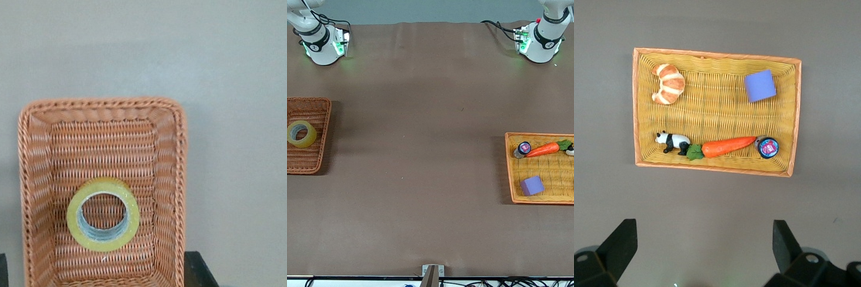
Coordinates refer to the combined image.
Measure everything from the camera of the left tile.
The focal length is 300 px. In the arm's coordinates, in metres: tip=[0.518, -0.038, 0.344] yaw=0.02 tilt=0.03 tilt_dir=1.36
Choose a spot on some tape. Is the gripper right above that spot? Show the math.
Tape: at (103, 214)
Spot straight below the gripper: (105, 167)
Offset right in the image ≈ -0.006 m
Offset up in the image ≈ -0.080 m
Image right, in the arm's axes = (cos(yaw), sin(yaw)) = (cos(0.02), sin(0.02)) = (1.000, 0.020)
Image up, in the arm's axes = (-sin(yaw), cos(yaw)) = (-0.020, 1.000)
Move = offset right × image right + offset up × image up = -0.006 × (1.000, 0.020) + (-0.080) × (-0.020, 1.000) = (-0.004, -0.080) m
Target = tip + move = (0.518, -0.038) + (-0.004, -0.080) = (0.514, -0.118) m
Length of the move = √((-0.004)² + (-0.080)²) = 0.080 m
Lined up (within 0.02 m)? 0.080 ≥ 0.02, so no
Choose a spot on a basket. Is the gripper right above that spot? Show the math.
Basket: at (40, 193)
Spot straight below the gripper: (105, 167)
Offset right in the image ≈ -0.102 m
Offset up in the image ≈ -0.036 m
Image right, in the arm's axes = (cos(yaw), sin(yaw)) = (cos(0.02), sin(0.02)) = (1.000, 0.020)
Image up, in the arm's axes = (-sin(yaw), cos(yaw)) = (-0.020, 1.000)
Move = offset right × image right + offset up × image up = -0.102 × (1.000, 0.020) + (-0.036) × (-0.020, 1.000) = (-0.101, -0.038) m
Target = tip + move = (0.518, -0.038) + (-0.101, -0.038) = (0.417, -0.076) m
Length of the move = √((-0.101)² + (-0.038)²) = 0.108 m
Lined up (within 0.02 m)? 0.108 ≥ 0.02, so no
